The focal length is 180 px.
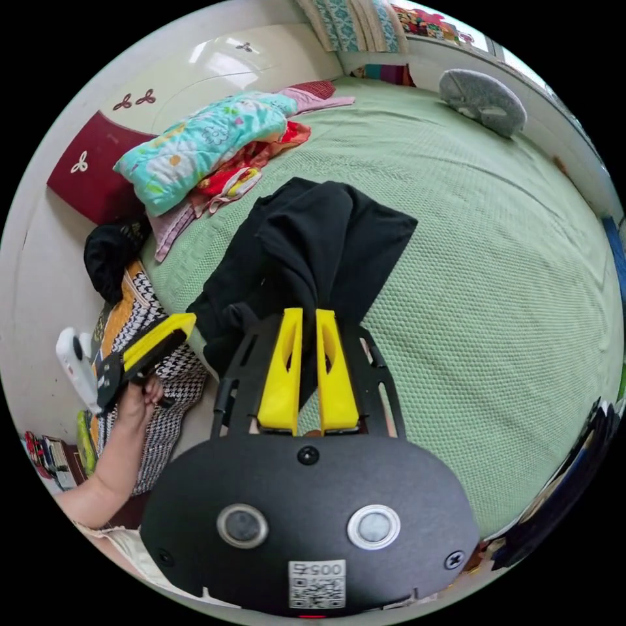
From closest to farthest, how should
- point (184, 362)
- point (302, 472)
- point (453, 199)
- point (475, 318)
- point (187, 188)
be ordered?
point (302, 472)
point (475, 318)
point (453, 199)
point (187, 188)
point (184, 362)

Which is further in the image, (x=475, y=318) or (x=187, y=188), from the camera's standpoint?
(x=187, y=188)

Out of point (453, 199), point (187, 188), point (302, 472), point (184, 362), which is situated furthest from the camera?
point (184, 362)

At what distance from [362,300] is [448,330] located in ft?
0.37

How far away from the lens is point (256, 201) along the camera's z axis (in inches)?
11.39

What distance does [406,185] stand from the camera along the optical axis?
8.98 inches

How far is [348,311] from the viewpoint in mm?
215

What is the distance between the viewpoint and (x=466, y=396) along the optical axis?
0.511 feet

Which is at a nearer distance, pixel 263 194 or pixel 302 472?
pixel 302 472

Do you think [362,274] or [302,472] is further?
[362,274]

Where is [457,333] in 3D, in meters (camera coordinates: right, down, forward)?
(0.168, 0.019, 0.175)

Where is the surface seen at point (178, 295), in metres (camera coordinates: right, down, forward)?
(-0.277, -0.045, 0.311)

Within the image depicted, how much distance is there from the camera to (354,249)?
217 millimetres

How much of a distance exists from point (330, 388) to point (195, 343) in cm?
30.3

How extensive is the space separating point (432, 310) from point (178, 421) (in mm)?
1081

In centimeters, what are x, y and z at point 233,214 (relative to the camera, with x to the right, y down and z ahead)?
(-16.3, -20.4, 31.0)

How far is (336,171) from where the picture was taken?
27.2cm

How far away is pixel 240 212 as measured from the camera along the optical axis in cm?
30.5

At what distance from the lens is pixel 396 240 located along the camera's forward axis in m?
0.21

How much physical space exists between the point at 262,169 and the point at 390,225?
1.106 ft

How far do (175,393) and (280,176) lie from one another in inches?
30.94

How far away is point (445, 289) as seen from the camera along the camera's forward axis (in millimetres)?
188

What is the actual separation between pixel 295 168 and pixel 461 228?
1.081ft
